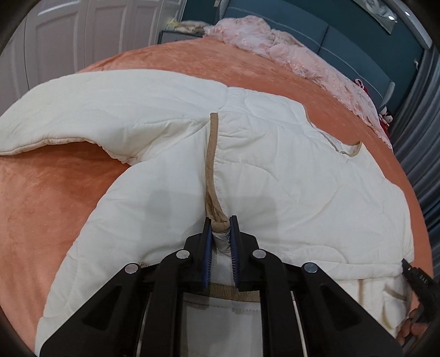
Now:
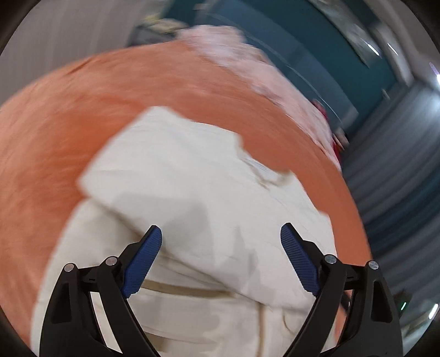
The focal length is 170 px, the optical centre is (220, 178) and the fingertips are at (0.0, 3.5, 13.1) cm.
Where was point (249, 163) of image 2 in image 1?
[323, 134]
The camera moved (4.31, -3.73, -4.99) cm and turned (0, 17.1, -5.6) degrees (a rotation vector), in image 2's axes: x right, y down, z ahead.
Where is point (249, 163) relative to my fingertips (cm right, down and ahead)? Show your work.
Match in image 1: (323, 134)
Lens distortion: too large to triangulate
Depth by eye: about 36.1 cm
Right of the camera: about 6.2 cm
Down from the camera: about -3.4 cm
Offset = (right, down, depth) - fingertips = (6.2, -3.4, 36.1) - (0.0, 3.5, 13.1) = (6.2, -6.9, 23.0) cm
Is that point where the fingertips would close? no
